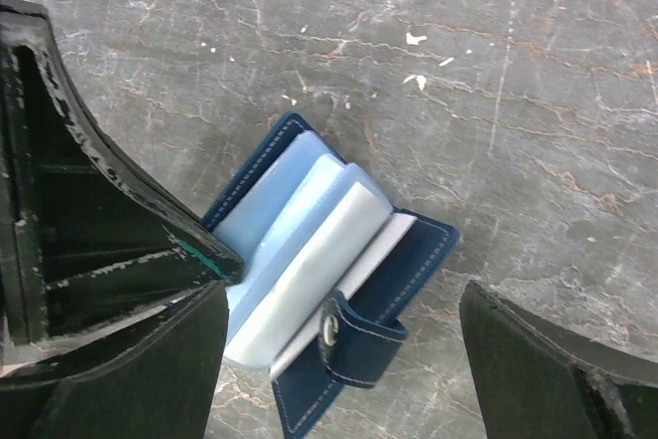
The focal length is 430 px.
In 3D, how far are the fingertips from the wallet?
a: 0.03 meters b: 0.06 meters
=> a
